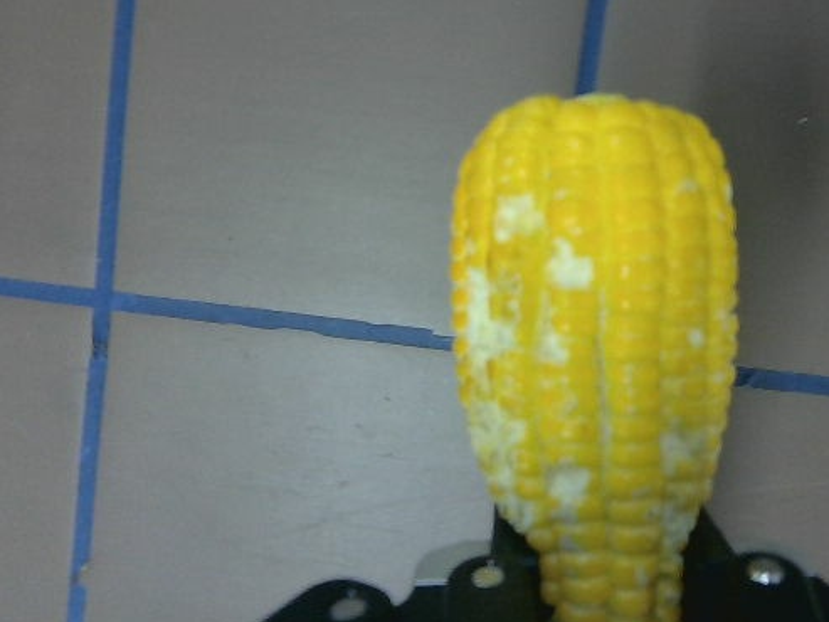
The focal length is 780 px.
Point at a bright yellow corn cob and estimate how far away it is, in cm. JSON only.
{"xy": [594, 253], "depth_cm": 11.2}
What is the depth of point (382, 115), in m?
0.398
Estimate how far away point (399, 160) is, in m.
0.399
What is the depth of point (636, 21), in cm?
38.8
